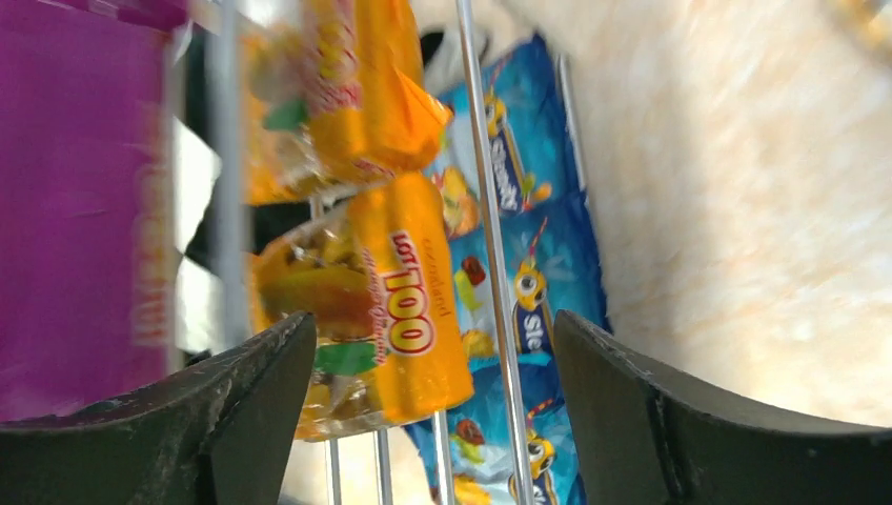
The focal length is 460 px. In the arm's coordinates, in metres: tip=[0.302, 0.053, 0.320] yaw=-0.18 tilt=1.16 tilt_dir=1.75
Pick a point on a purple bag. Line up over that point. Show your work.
Purple bag: pixel (87, 249)
Where the gripper would land: (661, 325)
Offset right in the picture ≈ -0.062 m
Offset up in the picture ≈ 0.018 m
Picture right, in the arm's axes = (cos(yaw), sin(yaw)) = (cos(-0.18), sin(-0.18)) = (0.984, -0.179)
Picture up, in the arm's axes = (-sin(yaw), cos(yaw)) = (0.179, 0.984)
Move = offset right × picture right + offset up × picture up = -0.062 × (0.984, -0.179) + 0.018 × (0.179, 0.984) = (-0.058, 0.029) m
Target = tip + move = (0.302, 0.053) + (-0.058, 0.029) = (0.244, 0.082) m
Length of the move = √((-0.058)² + 0.029²) = 0.065 m
Lined up before moving (within 0.02 m)? 0.065 ≥ 0.02, so no
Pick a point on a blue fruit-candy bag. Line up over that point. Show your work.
Blue fruit-candy bag: pixel (530, 146)
Where the gripper would land: (661, 325)
Offset right in the picture ≈ -0.080 m
Offset up in the picture ≈ 0.157 m
Picture right, in the arm's axes = (cos(yaw), sin(yaw)) = (cos(-0.18), sin(-0.18)) = (0.984, -0.179)
Picture up, in the arm's axes = (-sin(yaw), cos(yaw)) = (0.179, 0.984)
Move = offset right × picture right + offset up × picture up = -0.080 × (0.984, -0.179) + 0.157 × (0.179, 0.984) = (-0.051, 0.169) m
Target = tip + move = (0.302, 0.053) + (-0.051, 0.169) = (0.251, 0.222) m
Length of the move = √((-0.051)² + 0.169²) = 0.177 m
Lined up before moving (within 0.02 m)? 0.177 ≥ 0.02, so no
